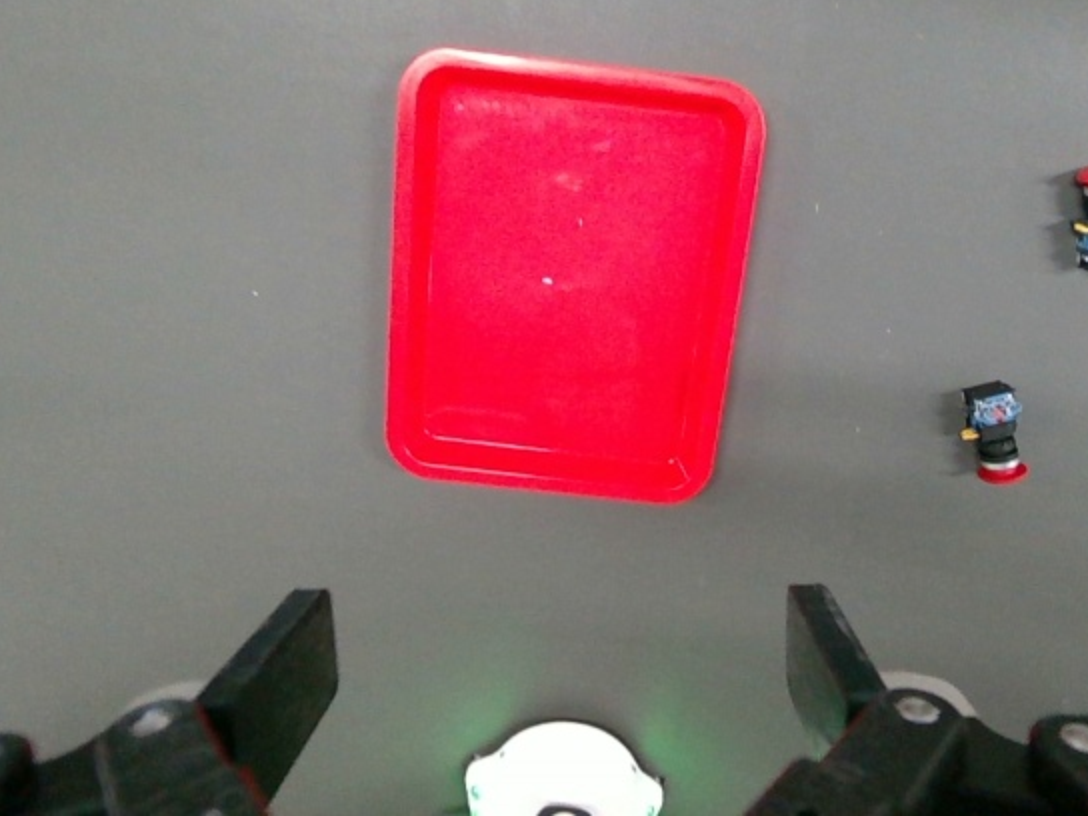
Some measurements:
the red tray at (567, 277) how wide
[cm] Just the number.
26.8

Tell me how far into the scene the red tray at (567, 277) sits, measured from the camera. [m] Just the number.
0.608

